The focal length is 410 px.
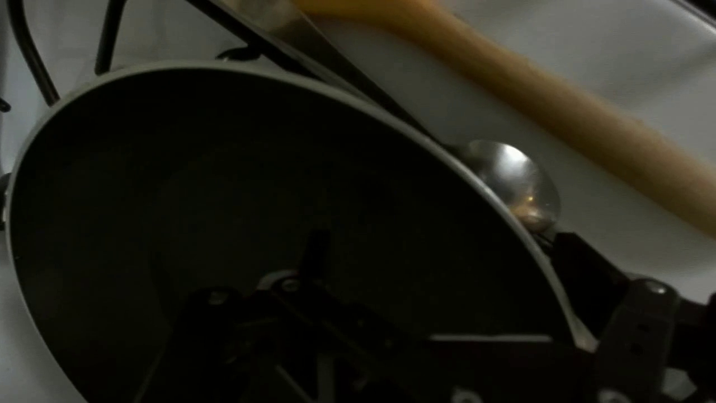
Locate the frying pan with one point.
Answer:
(224, 168)

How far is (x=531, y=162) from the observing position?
0.181 meters

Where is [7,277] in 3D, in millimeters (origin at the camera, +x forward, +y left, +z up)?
(327, 282, -59)

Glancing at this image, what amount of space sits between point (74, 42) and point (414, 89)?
8.13 inches

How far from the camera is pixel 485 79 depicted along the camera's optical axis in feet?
0.561

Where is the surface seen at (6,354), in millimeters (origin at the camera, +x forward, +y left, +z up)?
(306, 264, -112)

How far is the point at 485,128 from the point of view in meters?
0.184

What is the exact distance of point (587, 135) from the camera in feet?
0.542

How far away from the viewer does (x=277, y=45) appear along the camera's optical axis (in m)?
0.192

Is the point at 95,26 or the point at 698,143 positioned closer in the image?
the point at 698,143

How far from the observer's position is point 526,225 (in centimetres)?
19.4

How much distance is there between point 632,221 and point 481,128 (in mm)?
78

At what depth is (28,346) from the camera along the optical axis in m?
0.311

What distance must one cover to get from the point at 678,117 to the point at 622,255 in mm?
64

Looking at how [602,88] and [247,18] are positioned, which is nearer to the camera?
[602,88]

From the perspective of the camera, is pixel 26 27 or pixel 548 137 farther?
pixel 26 27

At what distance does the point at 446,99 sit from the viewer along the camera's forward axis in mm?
184

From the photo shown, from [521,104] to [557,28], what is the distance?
0.031 m
